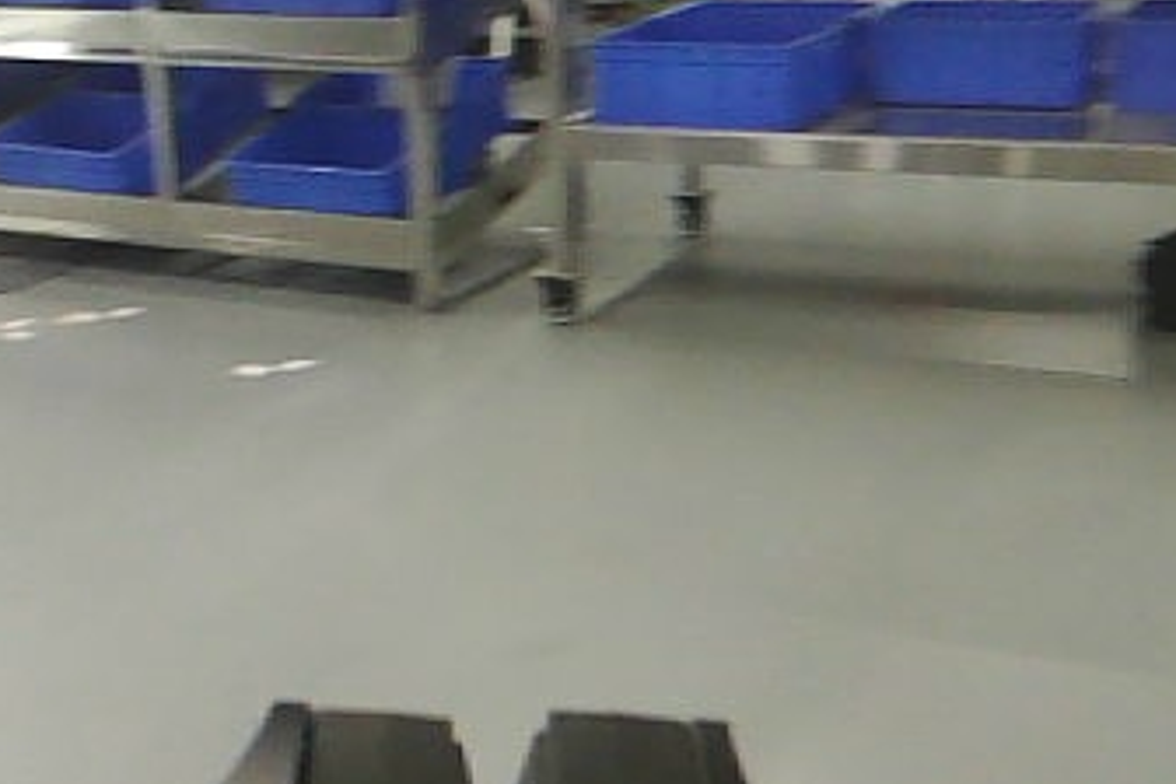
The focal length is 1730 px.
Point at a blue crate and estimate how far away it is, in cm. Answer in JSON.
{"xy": [768, 64], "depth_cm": 305.2}
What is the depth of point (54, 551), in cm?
244.1
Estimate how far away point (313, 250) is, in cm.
354.0
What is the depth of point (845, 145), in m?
2.991
